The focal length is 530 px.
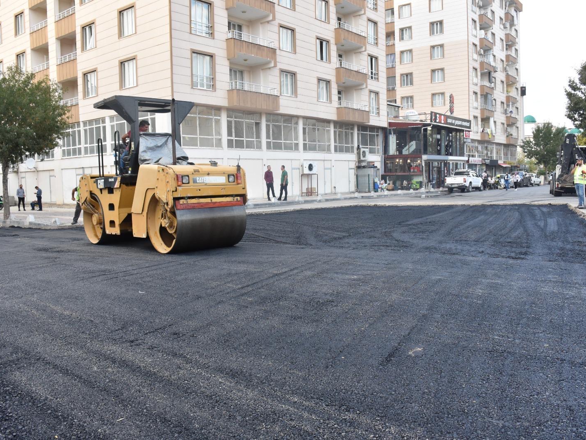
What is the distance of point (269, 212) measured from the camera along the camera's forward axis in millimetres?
22103

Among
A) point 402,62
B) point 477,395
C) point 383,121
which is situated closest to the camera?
point 477,395

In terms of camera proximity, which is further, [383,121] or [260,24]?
[383,121]

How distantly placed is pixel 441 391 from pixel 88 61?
116 ft

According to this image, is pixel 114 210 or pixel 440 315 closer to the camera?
pixel 440 315

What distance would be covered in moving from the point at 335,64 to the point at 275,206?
18.2 meters

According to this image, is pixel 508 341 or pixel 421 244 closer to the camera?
pixel 508 341

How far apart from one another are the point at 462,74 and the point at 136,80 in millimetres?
44346

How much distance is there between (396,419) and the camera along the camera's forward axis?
3.01m

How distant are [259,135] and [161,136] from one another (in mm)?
25002

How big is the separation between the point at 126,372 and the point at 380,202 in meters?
25.8

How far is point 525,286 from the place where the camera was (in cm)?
640

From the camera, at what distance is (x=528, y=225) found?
46.8 feet

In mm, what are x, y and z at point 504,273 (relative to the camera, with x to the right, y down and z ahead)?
(2898, 726, 7284)

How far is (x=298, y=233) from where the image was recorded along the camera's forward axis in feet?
44.0

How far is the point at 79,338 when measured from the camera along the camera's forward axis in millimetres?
4670

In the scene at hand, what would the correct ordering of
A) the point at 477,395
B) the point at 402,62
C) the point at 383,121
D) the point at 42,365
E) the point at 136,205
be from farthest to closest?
the point at 402,62 → the point at 383,121 → the point at 136,205 → the point at 42,365 → the point at 477,395

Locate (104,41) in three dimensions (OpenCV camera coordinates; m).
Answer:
(-11.63, -10.95, 32.54)

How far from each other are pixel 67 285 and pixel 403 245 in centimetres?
620

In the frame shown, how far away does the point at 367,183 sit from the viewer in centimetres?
4530

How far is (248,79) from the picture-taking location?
114ft

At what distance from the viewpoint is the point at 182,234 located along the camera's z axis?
9.25 metres

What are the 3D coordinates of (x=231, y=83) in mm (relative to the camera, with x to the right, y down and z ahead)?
(-3812, -8453, 32847)
